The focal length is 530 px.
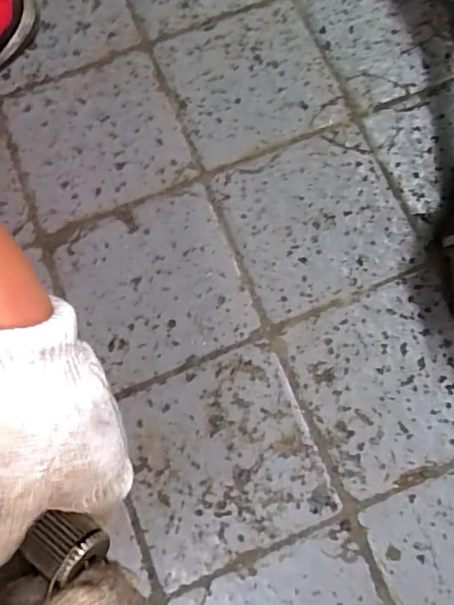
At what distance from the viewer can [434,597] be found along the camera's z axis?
1.281 feet

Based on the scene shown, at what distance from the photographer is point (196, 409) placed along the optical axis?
0.435m

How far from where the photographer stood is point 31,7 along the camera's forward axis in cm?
51.7

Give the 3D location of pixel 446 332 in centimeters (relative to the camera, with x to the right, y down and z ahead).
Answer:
(18.3, 2.5, 43.0)

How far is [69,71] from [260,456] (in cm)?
39.8

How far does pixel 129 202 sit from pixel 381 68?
0.879ft

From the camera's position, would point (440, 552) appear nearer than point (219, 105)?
Yes

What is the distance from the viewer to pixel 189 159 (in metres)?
0.480

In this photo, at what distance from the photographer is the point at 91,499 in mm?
240

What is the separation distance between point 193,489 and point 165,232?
0.213 m

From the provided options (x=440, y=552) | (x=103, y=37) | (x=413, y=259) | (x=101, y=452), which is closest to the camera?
(x=101, y=452)

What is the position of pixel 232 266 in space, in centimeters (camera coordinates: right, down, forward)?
(0.6, -3.2, 45.5)

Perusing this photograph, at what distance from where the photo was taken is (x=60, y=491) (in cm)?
22.7

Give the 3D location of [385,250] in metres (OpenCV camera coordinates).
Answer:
(0.138, -0.046, 0.448)

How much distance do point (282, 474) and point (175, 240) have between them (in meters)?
0.214

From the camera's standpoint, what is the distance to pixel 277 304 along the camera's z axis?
446mm

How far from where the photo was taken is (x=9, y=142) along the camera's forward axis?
1.636 ft

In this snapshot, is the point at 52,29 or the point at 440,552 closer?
the point at 440,552

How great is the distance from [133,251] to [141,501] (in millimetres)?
203

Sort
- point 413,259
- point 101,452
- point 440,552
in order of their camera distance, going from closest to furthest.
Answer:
point 101,452, point 440,552, point 413,259

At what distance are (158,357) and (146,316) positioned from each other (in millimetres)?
36

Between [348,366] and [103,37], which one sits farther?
[103,37]

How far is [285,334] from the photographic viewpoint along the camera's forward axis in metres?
0.441
